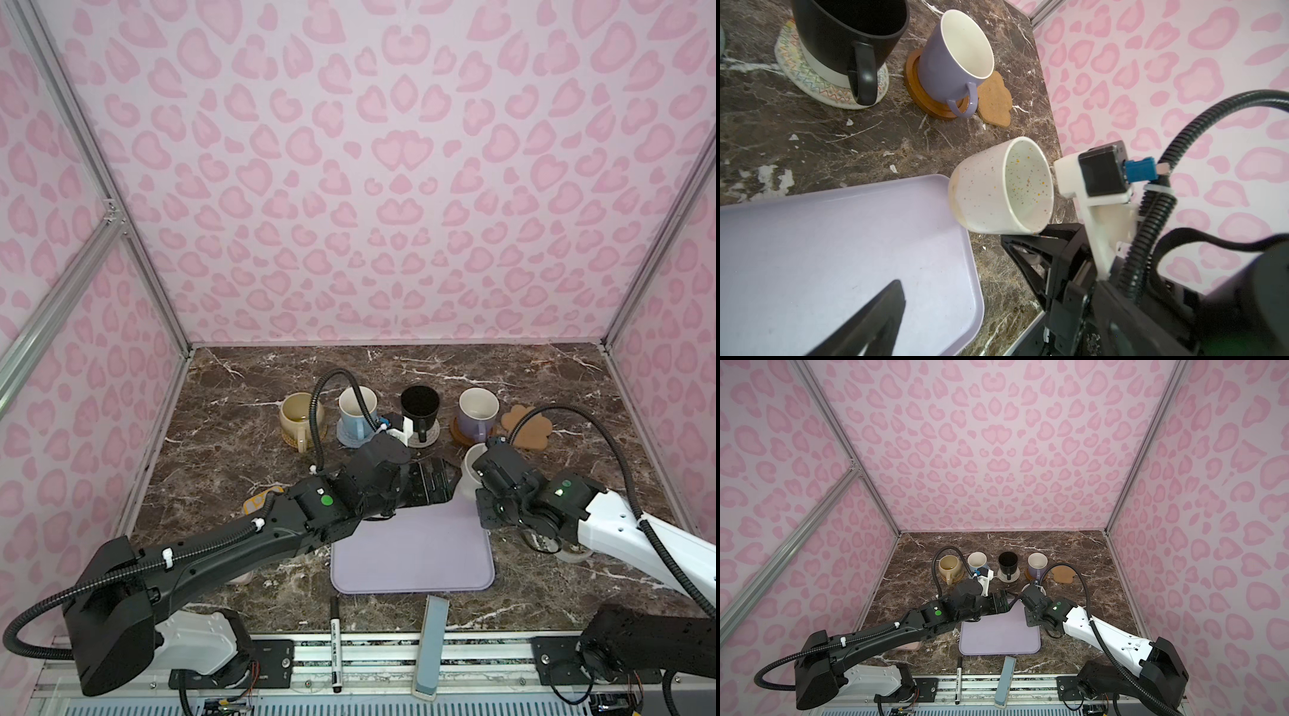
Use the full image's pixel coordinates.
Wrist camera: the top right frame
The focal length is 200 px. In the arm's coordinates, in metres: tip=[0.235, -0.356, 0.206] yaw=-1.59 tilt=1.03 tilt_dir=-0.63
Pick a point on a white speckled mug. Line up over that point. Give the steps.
White speckled mug: at (990, 190)
Where the gripper would land: (877, 267)
Error right in the picture ~ 0.043 m
Error up in the picture ~ 0.064 m
Picture right, in the arm's axes = (cos(yaw), sin(yaw)) = (cos(-1.59), sin(-1.59)) = (-0.019, -1.000)
Picture up, in the arm's axes = (-sin(yaw), cos(yaw)) = (1.000, -0.019)
Move = error right * picture right + error up * picture up = 0.043 * (-0.019, -1.000) + 0.064 * (1.000, -0.019) = (0.063, -0.044) m
Goal = tip + move = (0.235, -0.356) + (0.063, -0.044) = (0.298, -0.400) m
Length of the move = sqrt(0.063**2 + (-0.044)**2) = 0.077 m
Lined up before moving (within 0.02 m)? 0.077 >= 0.02, so no
